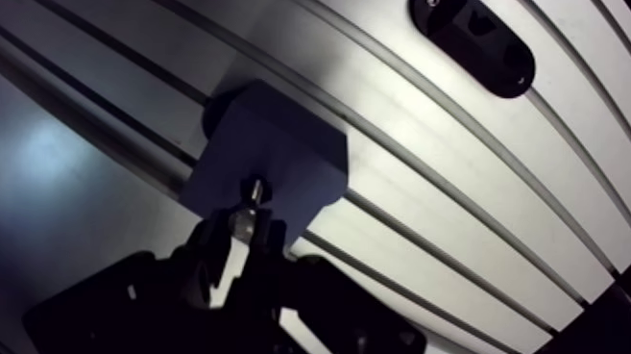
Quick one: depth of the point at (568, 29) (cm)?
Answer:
21.2
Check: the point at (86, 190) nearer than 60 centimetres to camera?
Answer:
yes
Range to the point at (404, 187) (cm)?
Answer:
27.5
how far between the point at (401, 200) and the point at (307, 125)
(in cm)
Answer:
10.1
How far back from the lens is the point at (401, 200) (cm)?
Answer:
28.0
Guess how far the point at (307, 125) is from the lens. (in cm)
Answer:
22.9
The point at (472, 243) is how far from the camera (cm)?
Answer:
29.1
